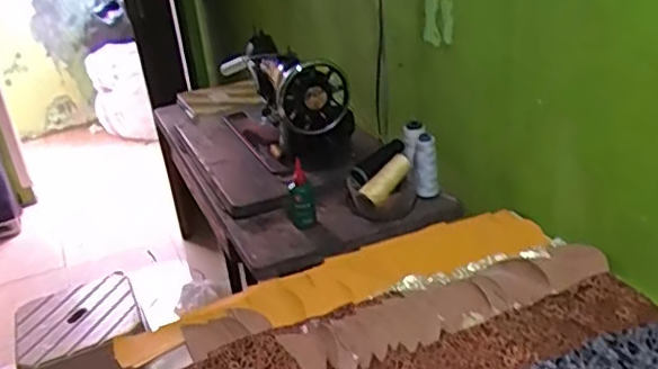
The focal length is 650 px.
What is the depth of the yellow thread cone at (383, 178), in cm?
111.3
